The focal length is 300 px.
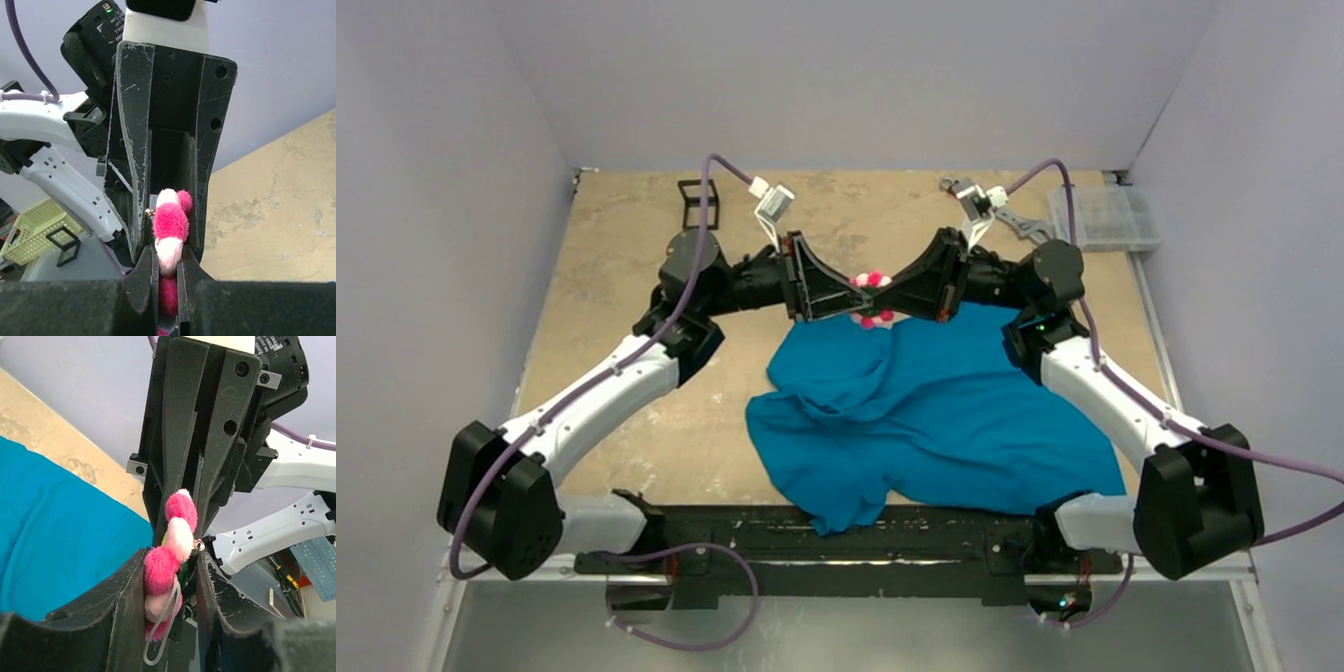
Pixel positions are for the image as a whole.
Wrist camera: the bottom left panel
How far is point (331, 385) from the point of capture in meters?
0.60

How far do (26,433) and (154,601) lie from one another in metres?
0.56

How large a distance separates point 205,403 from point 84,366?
58.3cm

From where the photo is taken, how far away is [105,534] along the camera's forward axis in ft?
1.91

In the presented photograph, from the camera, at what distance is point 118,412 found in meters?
0.72

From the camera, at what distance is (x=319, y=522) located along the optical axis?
44.0 cm

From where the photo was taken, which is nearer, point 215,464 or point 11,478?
point 215,464

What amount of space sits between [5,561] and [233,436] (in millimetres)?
386

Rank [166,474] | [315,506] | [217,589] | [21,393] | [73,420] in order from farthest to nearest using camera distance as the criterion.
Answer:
[73,420], [21,393], [315,506], [166,474], [217,589]

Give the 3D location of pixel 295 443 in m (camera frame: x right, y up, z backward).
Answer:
(0.152, 0.072, -0.348)

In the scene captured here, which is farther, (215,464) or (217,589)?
(215,464)

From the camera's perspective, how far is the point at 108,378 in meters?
0.67

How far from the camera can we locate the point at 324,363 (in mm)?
580

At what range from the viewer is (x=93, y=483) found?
640mm

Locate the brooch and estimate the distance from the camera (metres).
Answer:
[171, 553], 0.123 metres

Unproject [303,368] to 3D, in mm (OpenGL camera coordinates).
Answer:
(112, 112, -240)

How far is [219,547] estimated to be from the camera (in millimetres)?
519

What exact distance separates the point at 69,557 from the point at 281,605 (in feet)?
2.19
